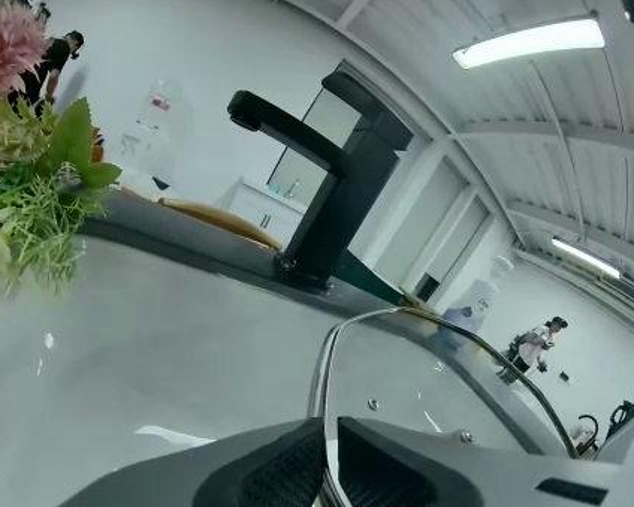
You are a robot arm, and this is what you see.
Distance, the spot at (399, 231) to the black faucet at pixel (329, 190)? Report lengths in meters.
3.35

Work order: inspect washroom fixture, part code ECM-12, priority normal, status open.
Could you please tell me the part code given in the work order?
ECM-12

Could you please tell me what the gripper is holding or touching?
A thin, shiny metal rim or wire.

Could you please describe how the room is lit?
The room is brightly lit by long white ceiling lights.

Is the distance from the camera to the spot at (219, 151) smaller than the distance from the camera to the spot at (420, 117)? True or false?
True

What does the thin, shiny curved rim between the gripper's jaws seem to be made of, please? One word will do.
Metal

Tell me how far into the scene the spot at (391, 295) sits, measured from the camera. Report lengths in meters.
2.72

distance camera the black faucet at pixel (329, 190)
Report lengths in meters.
0.21

